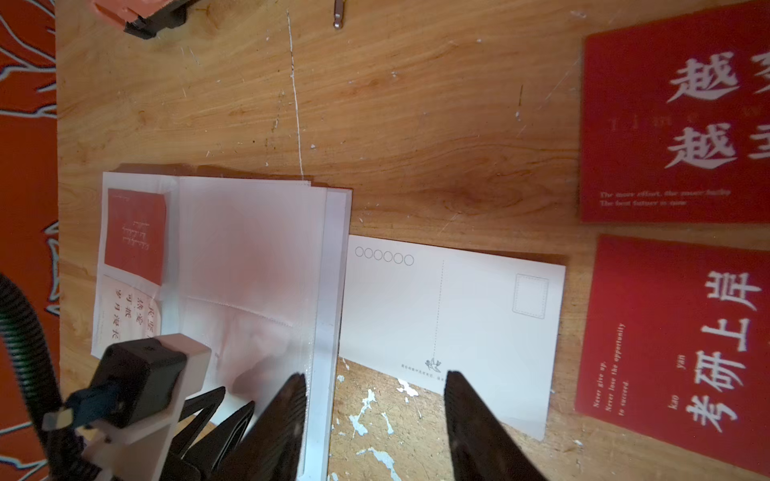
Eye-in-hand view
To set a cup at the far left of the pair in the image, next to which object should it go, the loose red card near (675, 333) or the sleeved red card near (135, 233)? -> The sleeved red card
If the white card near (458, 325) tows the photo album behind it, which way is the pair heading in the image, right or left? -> Right
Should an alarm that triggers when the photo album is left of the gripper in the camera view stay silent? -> No
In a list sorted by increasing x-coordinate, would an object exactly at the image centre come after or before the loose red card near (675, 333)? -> Before
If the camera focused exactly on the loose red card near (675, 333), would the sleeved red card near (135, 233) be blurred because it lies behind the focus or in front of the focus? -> Behind the focus
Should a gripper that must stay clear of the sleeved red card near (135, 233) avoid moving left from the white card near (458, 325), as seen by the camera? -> Yes
